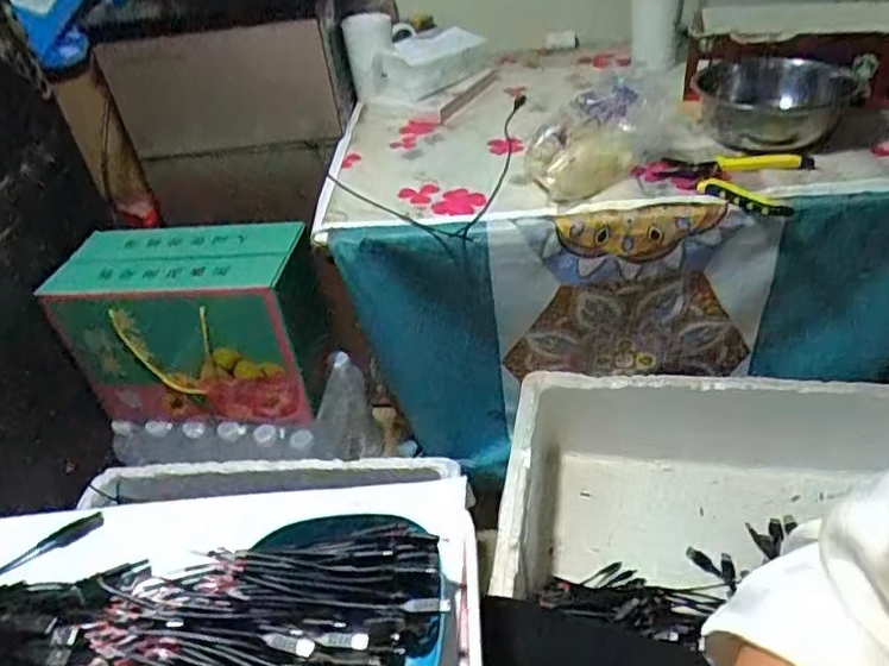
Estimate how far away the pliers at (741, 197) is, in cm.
78.3
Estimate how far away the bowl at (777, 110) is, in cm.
87.0
